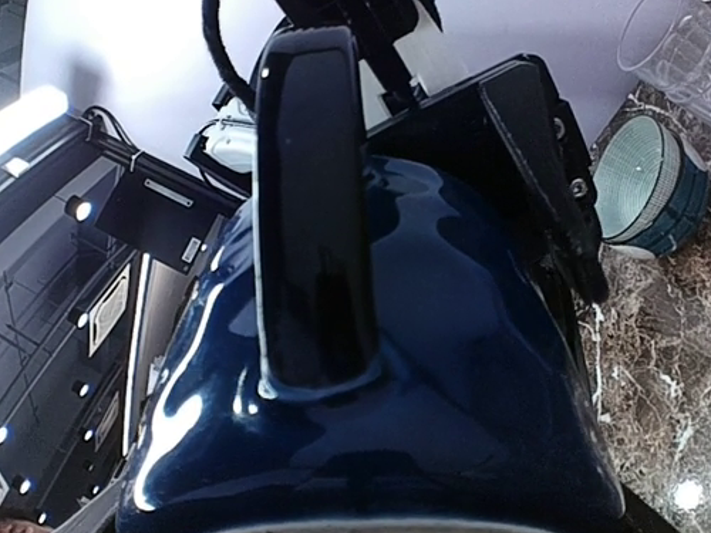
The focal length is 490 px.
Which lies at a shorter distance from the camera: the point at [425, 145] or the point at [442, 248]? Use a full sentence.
Between the point at [425, 145] and the point at [442, 248], the one more in the foreground is the point at [442, 248].

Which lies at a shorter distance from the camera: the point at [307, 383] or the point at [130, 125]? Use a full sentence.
Between the point at [307, 383] and the point at [130, 125], the one more in the foreground is the point at [307, 383].

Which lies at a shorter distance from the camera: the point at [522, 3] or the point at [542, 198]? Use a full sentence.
Between the point at [522, 3] and the point at [542, 198], the one more in the foreground is the point at [542, 198].

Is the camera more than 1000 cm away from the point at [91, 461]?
nope

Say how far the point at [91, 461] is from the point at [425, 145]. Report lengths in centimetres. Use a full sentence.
Between the point at [91, 461] and the point at [425, 145], the distance is 548.9 cm.

